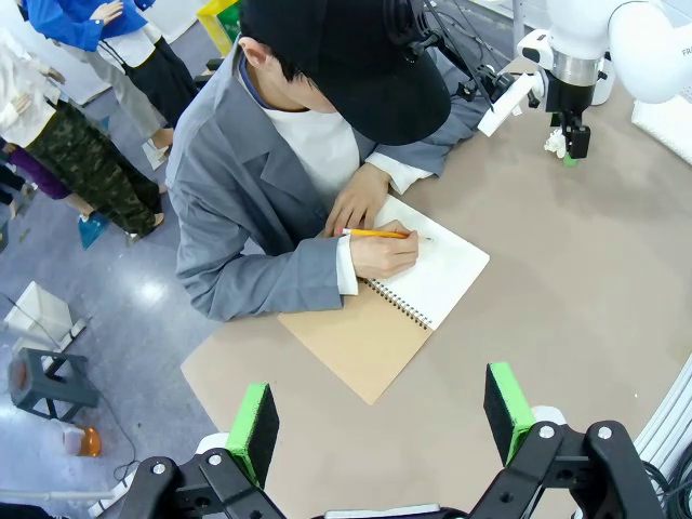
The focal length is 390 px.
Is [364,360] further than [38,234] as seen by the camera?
No

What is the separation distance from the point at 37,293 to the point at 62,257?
1.692 ft

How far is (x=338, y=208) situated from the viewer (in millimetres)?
623

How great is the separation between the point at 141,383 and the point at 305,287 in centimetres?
151.7

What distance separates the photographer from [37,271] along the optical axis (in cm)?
221.4

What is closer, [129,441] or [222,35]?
[129,441]

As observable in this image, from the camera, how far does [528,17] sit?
6.047ft

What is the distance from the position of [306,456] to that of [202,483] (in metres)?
0.50

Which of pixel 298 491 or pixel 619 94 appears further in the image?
pixel 619 94

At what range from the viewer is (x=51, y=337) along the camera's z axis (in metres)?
1.78

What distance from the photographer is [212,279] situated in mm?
594

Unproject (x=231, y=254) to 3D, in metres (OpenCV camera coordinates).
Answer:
(-0.177, -0.016, 0.594)

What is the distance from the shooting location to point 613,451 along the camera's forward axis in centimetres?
7.1

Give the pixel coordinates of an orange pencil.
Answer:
[376,234]

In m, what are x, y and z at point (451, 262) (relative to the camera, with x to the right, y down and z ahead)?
(0.160, -0.004, 0.576)

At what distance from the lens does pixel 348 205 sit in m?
0.62

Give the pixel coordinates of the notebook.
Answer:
(402,303)

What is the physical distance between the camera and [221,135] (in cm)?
49.4

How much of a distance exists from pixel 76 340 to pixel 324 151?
6.788ft
